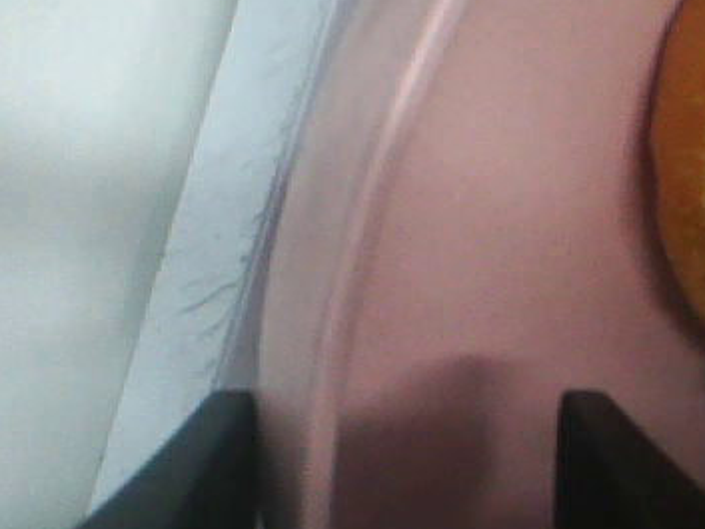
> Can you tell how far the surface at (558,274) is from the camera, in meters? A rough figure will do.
0.15 m
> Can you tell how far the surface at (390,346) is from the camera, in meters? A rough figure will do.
0.13 m
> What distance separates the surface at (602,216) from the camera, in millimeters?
153 mm
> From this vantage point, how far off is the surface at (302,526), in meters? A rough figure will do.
0.10 m
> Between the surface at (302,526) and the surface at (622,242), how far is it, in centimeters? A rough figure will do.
8 cm
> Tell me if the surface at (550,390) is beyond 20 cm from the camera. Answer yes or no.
No
